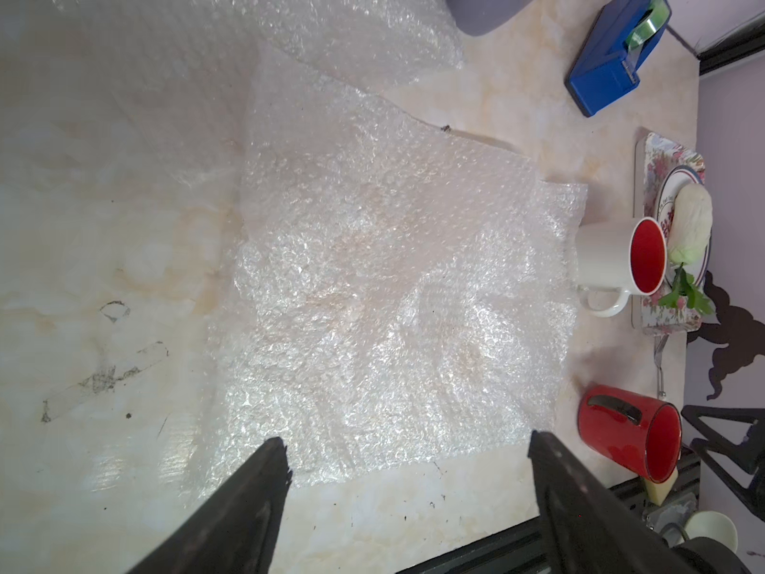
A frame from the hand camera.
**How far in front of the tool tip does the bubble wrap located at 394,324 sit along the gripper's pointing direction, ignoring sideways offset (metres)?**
0.185 metres

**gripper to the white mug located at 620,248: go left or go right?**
right

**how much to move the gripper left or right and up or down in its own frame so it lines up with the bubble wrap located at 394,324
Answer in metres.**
0.009 metres left, then 0.082 metres down

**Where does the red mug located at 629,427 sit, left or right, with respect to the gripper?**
right

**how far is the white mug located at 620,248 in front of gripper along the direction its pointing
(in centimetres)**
26.8 centimetres

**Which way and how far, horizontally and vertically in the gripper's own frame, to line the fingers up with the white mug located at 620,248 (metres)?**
0.239 metres right, then 0.044 metres down

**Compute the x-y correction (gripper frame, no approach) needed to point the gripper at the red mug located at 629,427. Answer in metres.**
0.267 metres right, then 0.230 metres down

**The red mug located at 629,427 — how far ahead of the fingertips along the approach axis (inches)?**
7.9 inches

